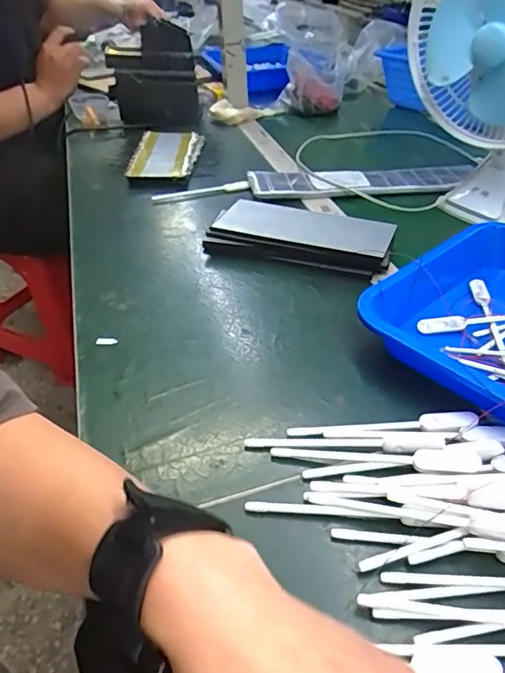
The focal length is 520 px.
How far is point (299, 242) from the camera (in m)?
0.59
